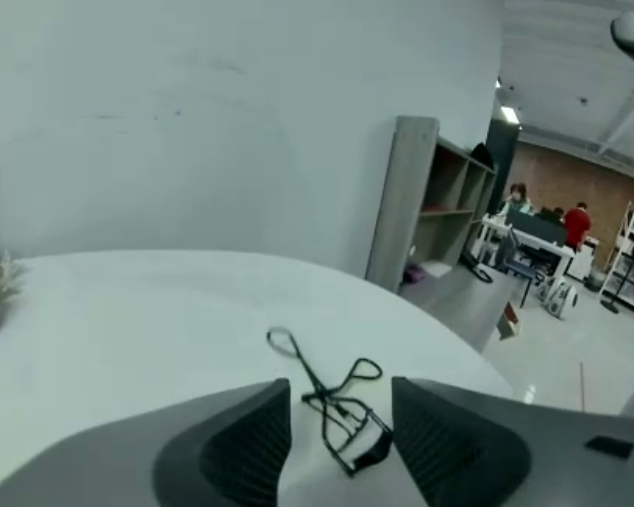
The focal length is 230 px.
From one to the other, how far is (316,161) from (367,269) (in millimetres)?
433

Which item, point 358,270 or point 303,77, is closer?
point 303,77

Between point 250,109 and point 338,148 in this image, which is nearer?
point 250,109

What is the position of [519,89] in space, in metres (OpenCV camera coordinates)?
(2.887, -2.499, 2.374)

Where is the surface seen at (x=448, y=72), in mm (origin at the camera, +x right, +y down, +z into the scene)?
(471, -686, 683)

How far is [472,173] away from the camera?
3.084ft

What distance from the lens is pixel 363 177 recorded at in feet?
2.06

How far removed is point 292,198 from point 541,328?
288.7cm

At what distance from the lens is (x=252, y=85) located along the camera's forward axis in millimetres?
367

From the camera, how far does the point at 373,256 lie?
0.78 metres

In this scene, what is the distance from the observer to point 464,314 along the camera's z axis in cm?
78.0

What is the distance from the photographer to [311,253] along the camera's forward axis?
0.61 meters

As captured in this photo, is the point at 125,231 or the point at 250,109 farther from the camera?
the point at 250,109

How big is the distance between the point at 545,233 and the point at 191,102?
135.04 inches

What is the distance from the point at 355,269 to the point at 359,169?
0.32 metres

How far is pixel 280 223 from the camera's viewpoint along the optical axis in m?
0.52

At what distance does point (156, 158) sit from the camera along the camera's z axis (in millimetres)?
325

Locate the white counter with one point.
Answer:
(119, 340)
